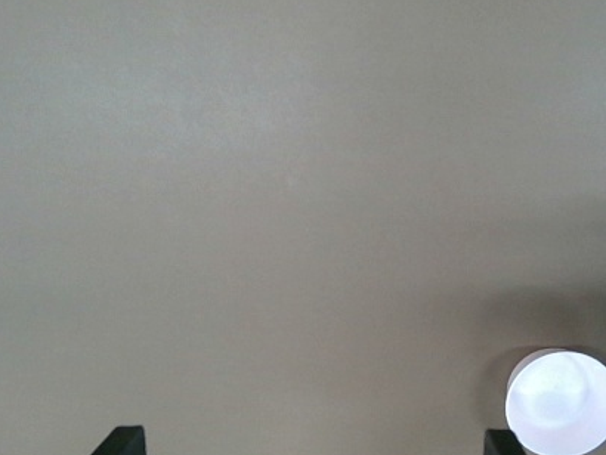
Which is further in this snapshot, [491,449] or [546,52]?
[546,52]

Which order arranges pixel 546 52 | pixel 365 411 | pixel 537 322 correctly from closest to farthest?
pixel 546 52, pixel 537 322, pixel 365 411

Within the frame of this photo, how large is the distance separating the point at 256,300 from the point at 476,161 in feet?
0.923

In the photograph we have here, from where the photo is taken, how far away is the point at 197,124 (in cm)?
62.1

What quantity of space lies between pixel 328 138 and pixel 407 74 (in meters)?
0.103

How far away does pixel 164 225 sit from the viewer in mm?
641

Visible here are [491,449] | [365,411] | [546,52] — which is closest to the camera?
[491,449]

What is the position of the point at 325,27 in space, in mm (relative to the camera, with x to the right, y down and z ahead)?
(24, -204, 590)

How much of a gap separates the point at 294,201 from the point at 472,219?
190 millimetres

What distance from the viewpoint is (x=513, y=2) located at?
56.2cm

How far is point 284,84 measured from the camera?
1.980ft

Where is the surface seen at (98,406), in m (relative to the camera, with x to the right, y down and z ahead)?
(-0.238, 0.211, 0.683)

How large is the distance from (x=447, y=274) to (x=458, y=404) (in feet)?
0.496

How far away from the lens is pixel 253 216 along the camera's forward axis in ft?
2.058

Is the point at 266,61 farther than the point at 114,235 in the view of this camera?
No

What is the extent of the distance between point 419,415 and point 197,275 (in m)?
0.295

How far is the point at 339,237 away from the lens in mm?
618

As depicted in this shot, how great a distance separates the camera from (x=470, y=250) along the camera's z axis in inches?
23.68

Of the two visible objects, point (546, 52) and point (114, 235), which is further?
point (114, 235)

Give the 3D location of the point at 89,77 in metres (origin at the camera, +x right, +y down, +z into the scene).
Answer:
(-0.224, -0.158, 0.629)

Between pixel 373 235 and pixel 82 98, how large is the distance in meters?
0.343

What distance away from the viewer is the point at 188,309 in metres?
0.651

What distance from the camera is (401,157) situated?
598 millimetres
